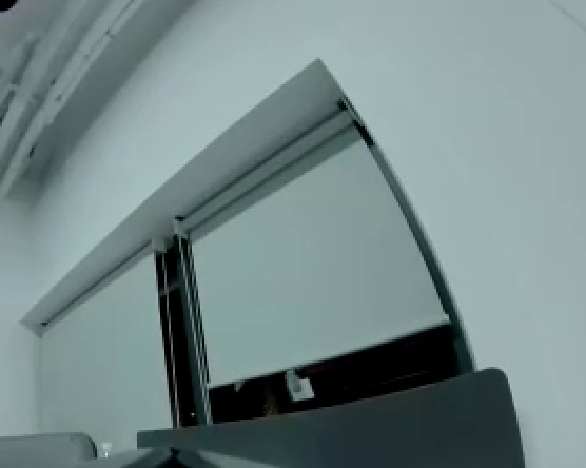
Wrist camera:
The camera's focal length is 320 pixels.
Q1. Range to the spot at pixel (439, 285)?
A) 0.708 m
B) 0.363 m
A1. A)

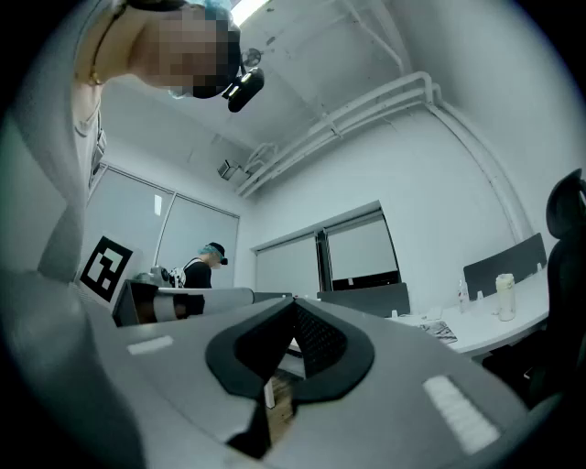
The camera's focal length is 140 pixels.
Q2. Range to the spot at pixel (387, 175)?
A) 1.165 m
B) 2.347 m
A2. A)

